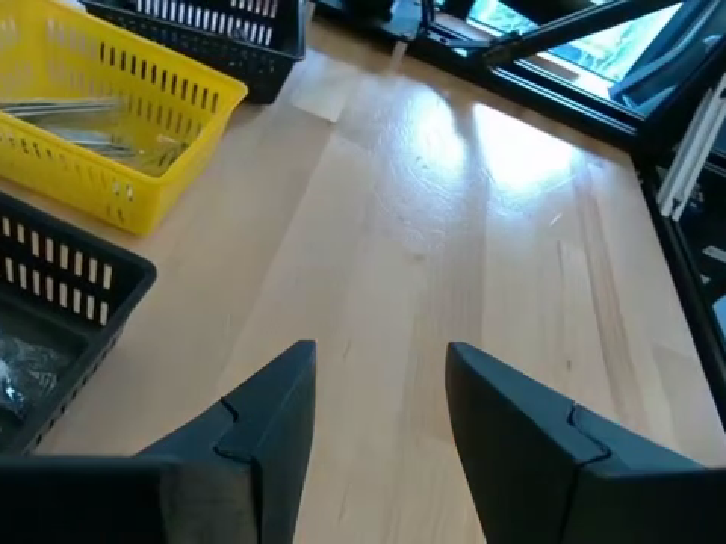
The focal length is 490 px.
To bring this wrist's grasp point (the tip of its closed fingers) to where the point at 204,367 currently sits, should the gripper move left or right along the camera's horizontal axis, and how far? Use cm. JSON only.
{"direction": "left", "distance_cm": 8.2}

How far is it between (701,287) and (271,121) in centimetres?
39.9

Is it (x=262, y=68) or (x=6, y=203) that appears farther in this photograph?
(x=262, y=68)

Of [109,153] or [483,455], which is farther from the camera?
[109,153]

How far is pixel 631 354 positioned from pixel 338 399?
0.232m

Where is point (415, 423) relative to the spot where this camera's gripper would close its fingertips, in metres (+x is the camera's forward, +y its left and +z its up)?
(0.152, -0.024, -0.061)

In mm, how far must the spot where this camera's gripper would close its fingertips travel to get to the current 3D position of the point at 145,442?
149

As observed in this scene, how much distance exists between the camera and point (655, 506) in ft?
0.153

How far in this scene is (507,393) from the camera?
0.257 feet

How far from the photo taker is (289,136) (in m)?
0.380

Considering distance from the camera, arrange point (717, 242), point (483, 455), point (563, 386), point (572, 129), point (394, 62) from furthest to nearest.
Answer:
point (717, 242) > point (572, 129) > point (394, 62) > point (563, 386) > point (483, 455)

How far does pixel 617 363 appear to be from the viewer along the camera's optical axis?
350mm

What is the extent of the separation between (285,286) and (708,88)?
500 mm

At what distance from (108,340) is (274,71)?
25.7 centimetres

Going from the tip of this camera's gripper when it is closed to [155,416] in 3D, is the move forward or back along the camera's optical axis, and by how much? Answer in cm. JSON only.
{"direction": "forward", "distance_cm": 10.5}

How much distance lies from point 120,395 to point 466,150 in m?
0.364

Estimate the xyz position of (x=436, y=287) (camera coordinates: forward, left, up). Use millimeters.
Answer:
(332, -48, -11)

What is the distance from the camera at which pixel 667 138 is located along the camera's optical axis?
0.559 m

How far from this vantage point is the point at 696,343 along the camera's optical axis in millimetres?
406

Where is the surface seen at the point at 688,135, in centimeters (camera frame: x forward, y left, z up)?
(52.9, -33.9, 14.3)

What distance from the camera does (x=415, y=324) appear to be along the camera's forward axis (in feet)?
1.002

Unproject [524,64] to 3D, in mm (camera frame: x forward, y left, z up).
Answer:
(584, -187, 243)

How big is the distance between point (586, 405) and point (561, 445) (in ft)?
0.930

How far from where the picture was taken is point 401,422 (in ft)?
0.851

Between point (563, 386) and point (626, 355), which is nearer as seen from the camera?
point (563, 386)

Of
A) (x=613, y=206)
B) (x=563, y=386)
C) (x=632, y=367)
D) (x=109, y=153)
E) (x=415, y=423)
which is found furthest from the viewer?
(x=613, y=206)

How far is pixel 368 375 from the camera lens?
0.885ft
